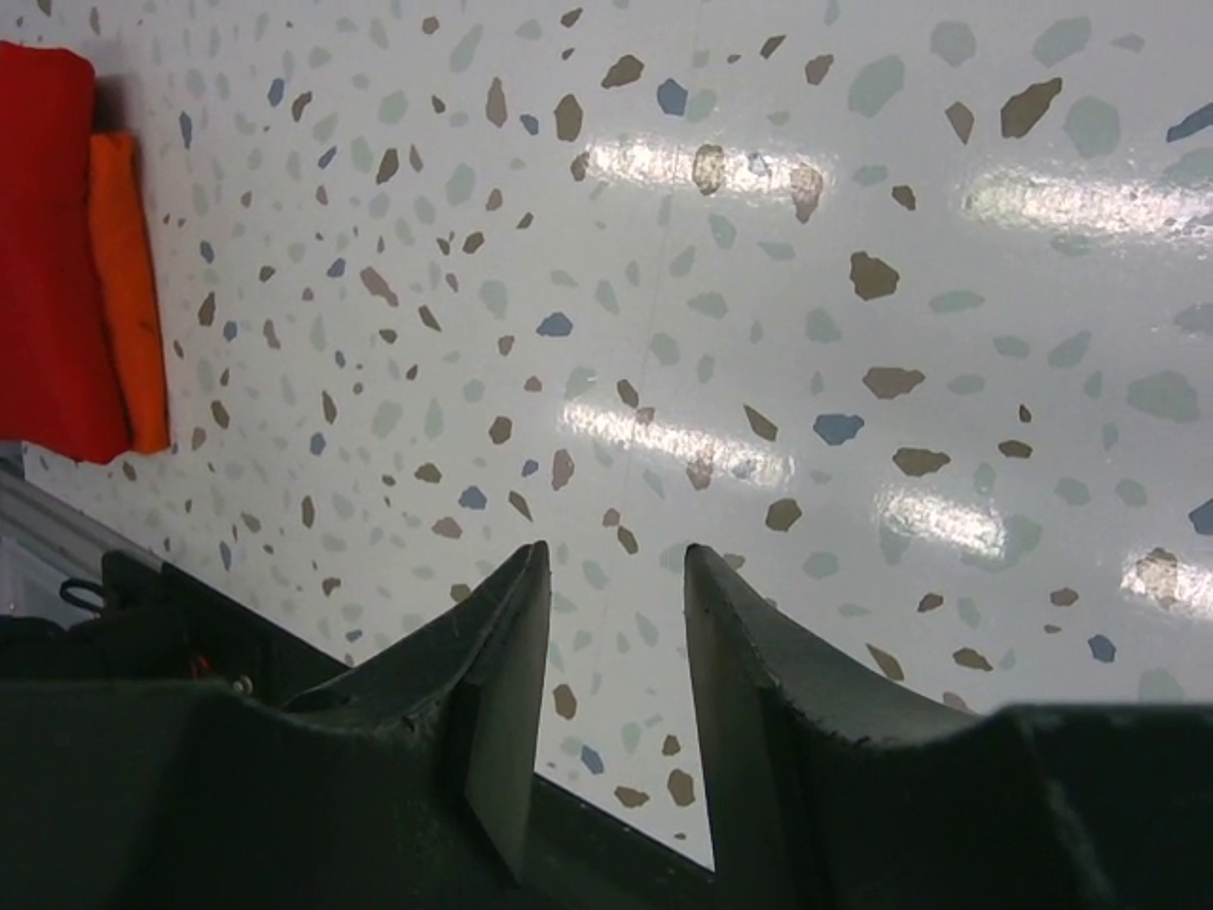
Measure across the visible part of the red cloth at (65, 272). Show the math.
Actual size ~ 24.5 cm
Edge pixels: (65, 52), (65, 454)
Size in the image = 454 - 52 = 402 px
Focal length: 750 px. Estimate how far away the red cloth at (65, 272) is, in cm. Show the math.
Depth = focal length * actual size / size in the image = 750 * 24.5 / 402 = 45.7 cm
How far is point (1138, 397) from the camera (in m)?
0.23
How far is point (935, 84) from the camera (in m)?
0.25
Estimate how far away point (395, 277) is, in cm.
38.6
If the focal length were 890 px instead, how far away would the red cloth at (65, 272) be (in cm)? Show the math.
Depth = focal length * actual size / size in the image = 890 * 24.5 / 402 = 54.2 cm
